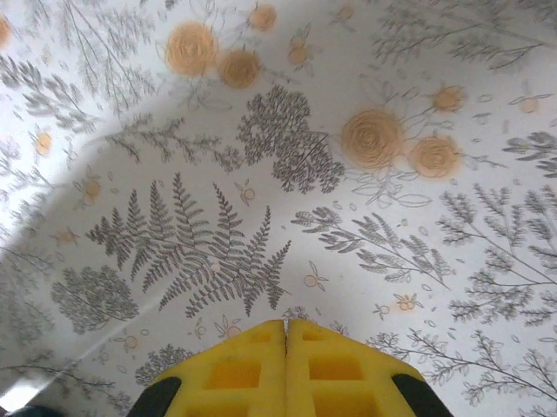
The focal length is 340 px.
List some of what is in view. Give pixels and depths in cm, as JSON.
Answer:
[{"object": "flowered cloth", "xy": [262, 174], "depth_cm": 24.0}]

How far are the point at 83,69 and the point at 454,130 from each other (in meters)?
0.279

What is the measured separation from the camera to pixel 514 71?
0.213m

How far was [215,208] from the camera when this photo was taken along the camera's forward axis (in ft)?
0.805

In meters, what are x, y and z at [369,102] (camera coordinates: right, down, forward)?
(0.059, -0.072, 0.228)

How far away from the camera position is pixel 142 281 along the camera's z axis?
254 mm

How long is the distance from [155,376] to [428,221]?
8.87 inches

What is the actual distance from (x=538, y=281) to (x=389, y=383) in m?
0.206

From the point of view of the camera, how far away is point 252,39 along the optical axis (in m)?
0.242

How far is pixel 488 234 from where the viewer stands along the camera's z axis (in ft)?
0.705

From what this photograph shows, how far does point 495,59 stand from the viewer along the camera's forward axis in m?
0.215

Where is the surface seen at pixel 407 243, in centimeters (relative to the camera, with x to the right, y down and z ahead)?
(8.3, 2.3, 22.3)

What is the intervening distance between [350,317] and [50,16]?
0.328 m

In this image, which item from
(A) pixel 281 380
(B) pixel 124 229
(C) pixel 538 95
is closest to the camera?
(A) pixel 281 380

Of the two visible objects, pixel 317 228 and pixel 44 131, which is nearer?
pixel 317 228

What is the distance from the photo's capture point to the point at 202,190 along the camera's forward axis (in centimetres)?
24.7

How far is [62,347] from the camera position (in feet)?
0.871

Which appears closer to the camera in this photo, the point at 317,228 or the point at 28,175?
the point at 317,228
